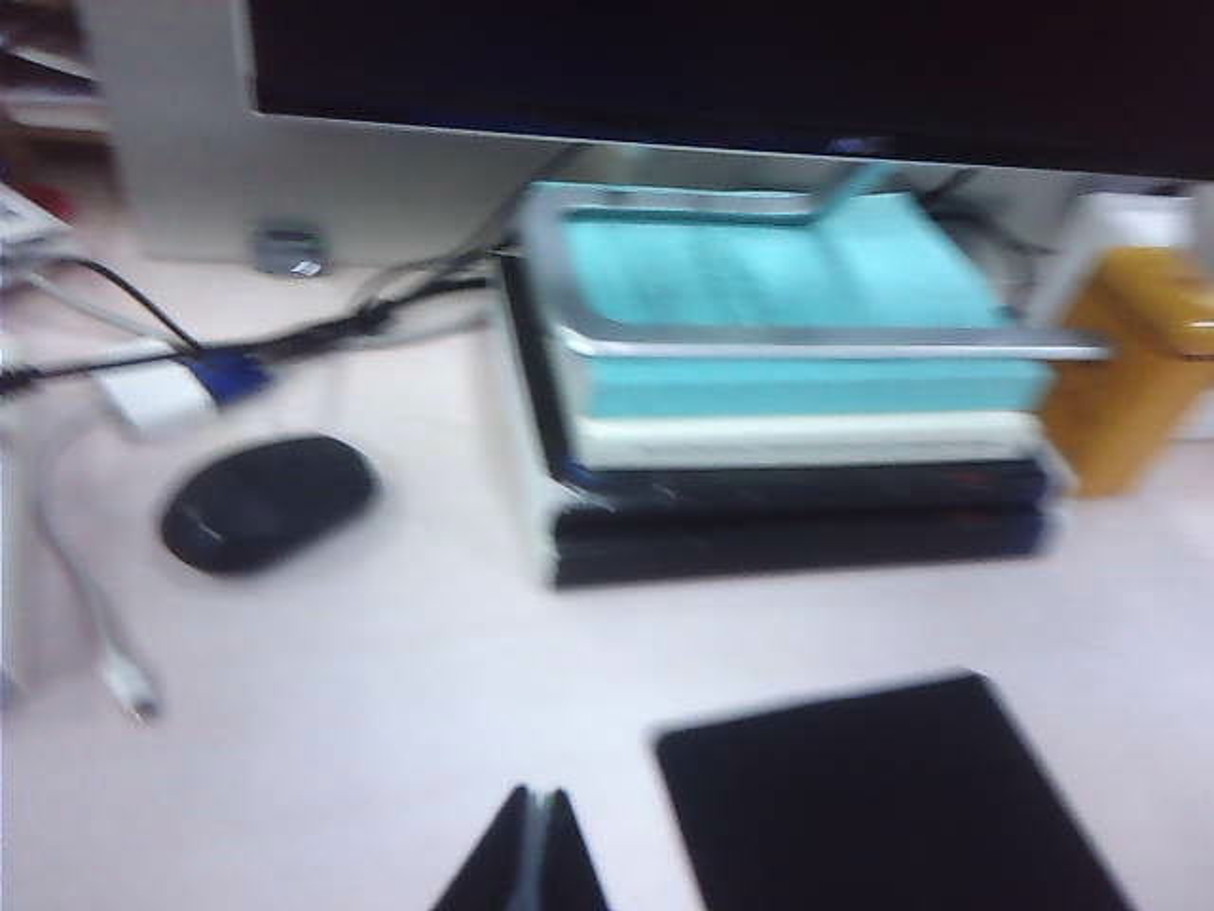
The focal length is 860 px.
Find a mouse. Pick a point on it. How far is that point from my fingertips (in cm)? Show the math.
Where the fingertips would meet: pixel (539, 802), depth ~ 9.5 cm
Mouse: pixel (268, 498), depth ~ 39.2 cm
Ahead = object depth - fingertip depth = 39.2 - 9.5 = 29.7 cm
Right of the fingertips ~ -15.2 cm
Down from the fingertips ~ -2.0 cm
Distance = sqrt(ahead**2 + right**2 + down**2) = sqrt(29.7**2 + (-15.2)**2 + (-2.0)**2) = 33.4 cm
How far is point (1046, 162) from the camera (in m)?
0.440
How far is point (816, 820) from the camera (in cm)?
36.1
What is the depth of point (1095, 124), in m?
0.429
